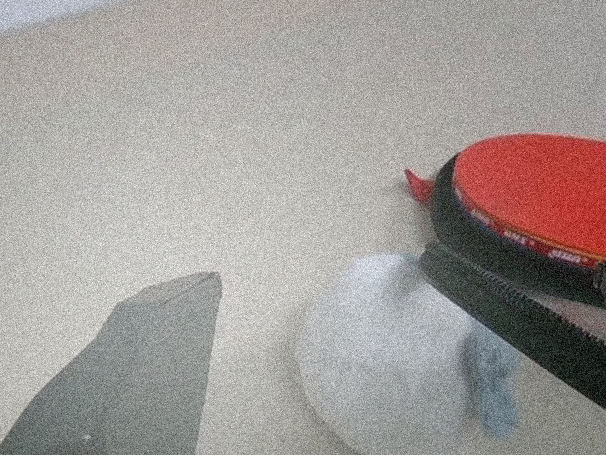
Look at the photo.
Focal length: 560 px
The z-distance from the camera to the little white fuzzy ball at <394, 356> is 0.161 meters.
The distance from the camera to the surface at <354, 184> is 0.333 meters.
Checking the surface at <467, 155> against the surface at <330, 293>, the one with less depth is the surface at <330, 293>.
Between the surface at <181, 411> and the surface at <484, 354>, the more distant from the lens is the surface at <484, 354>.
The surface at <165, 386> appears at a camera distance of 0.077 meters.
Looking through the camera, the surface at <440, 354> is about 0.158 meters away.
